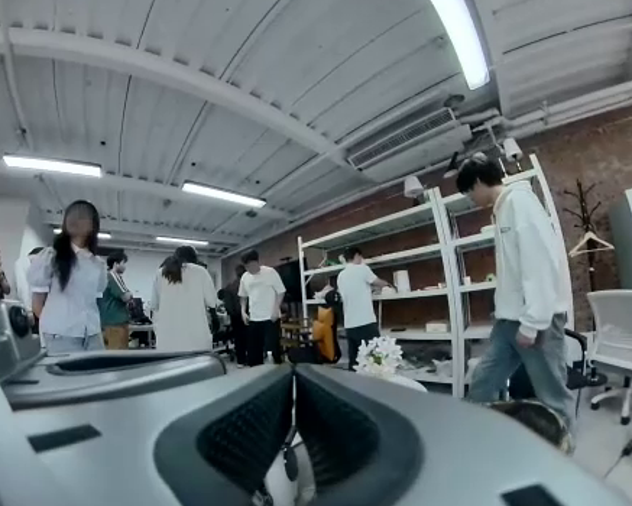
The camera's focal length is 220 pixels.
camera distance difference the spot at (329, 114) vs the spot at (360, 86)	0.37 meters.
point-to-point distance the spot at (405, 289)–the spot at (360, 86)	2.25 meters.
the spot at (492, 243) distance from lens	2.23 meters.
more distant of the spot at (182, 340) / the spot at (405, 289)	The spot at (405, 289).
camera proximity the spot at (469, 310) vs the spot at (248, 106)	The spot at (248, 106).
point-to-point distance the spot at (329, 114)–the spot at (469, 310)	2.76 meters.
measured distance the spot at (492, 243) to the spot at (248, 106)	3.01 meters.
